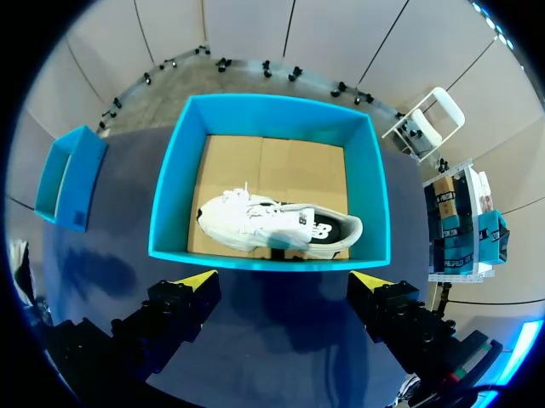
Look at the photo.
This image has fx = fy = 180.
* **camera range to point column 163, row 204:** 233 millimetres
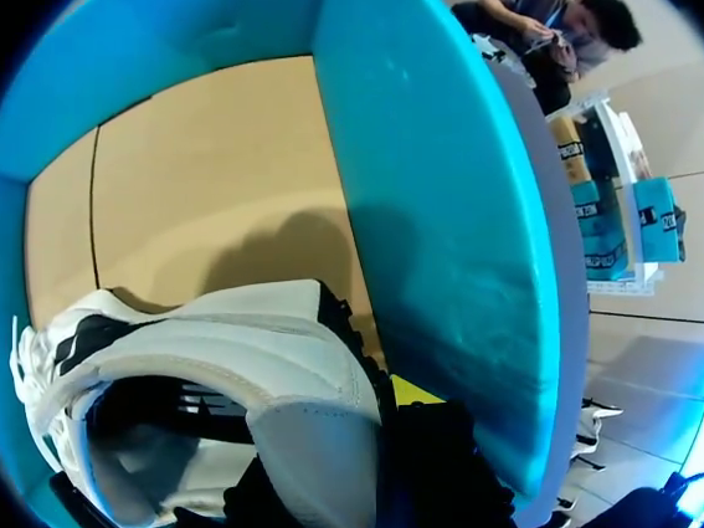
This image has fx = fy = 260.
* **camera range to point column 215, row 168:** 159 millimetres
